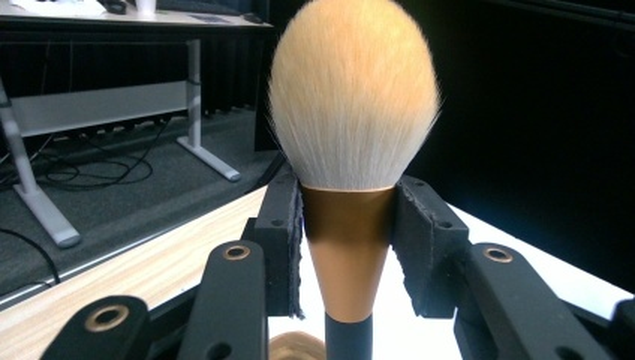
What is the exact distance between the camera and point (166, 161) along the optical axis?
1.720 meters

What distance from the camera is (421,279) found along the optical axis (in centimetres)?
7.6

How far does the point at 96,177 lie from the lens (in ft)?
4.954

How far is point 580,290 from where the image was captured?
1.363 ft

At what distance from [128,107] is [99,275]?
4.606ft

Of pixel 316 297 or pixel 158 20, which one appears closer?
pixel 316 297

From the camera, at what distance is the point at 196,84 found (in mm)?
1620

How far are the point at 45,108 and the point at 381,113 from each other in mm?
1646

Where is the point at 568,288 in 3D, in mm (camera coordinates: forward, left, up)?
(415, -323, -140)

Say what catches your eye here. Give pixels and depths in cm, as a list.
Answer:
- brush (352, 113): 7.7 cm

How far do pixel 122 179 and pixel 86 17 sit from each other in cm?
89.0

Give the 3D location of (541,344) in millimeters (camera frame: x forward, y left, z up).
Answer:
(45, -31, -23)

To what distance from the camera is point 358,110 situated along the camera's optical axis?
0.076 metres

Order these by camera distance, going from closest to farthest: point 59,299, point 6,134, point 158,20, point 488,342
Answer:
point 488,342 → point 59,299 → point 158,20 → point 6,134

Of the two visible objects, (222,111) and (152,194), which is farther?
(222,111)

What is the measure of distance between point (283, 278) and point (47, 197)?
1.612m

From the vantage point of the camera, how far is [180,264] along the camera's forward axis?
36.7 cm

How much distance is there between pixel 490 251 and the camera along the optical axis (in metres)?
0.068
